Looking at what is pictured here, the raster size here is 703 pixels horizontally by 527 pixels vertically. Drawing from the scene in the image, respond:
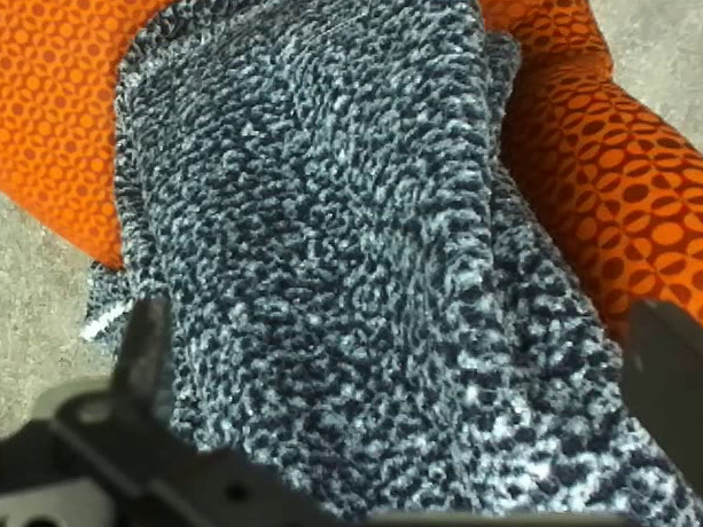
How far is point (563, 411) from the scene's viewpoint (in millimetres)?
356

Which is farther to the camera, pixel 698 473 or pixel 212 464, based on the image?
pixel 698 473

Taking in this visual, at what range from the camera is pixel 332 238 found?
48.9 cm

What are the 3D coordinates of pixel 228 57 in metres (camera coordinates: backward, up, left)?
(-0.577, 0.144, 0.086)

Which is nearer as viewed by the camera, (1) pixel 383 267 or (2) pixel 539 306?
(2) pixel 539 306

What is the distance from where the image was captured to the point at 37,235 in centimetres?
144.5

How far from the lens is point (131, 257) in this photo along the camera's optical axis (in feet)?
2.067

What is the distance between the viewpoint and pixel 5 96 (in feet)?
2.292

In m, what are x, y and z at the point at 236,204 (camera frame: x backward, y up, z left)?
(-0.505, 0.036, 0.070)

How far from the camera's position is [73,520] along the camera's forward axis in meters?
0.113

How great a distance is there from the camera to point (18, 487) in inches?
4.20

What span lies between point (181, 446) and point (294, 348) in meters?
0.350

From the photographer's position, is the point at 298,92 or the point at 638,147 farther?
the point at 298,92

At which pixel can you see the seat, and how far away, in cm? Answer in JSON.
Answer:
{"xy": [32, 34], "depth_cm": 65.5}

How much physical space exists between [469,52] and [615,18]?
82.7 centimetres

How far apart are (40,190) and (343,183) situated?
1.324 ft

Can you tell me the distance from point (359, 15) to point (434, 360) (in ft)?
0.774

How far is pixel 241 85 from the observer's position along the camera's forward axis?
0.556 metres
